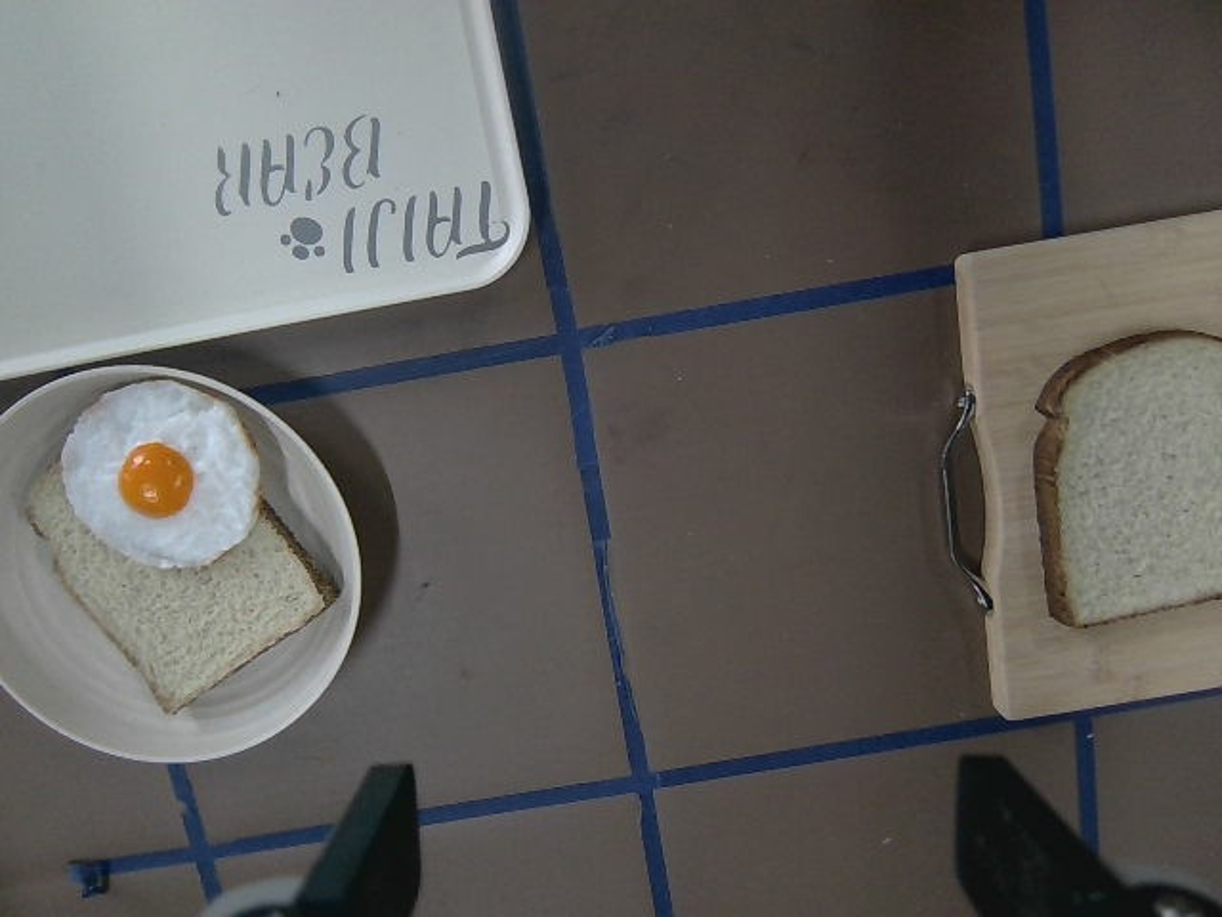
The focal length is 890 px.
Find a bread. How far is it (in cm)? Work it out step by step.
Position in the image: (1131, 438)
Endpoints: (1127, 339), (1127, 616)
Apparent size = 616 - 339 = 277 px
True size ≈ 13.4 cm
Depth = focal length · true size / apparent size = 890 · 13.4 / 277 = 43.1 cm
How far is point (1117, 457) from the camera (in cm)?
41.9
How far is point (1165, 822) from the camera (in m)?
0.488
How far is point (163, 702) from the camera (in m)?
0.451
